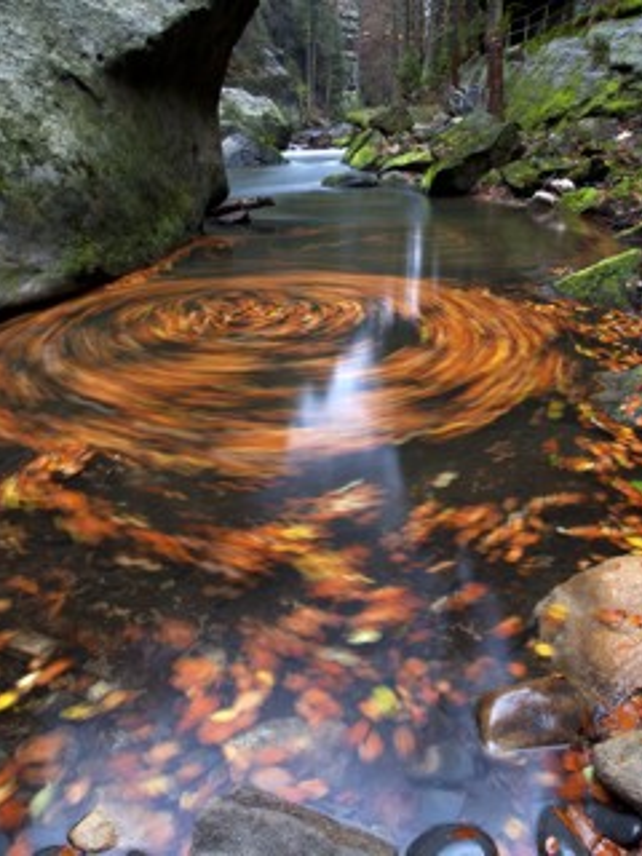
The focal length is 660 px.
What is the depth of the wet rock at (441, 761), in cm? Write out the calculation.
Edges: (409, 765), (483, 770)
Real size ≈ 23.5 cm
Size in the image = √((483 - 409)² + (770 - 765)²) = 74 px
Distance = focal length · real size / size in the image = 660 · 23.5 / 74 = 209.6 cm
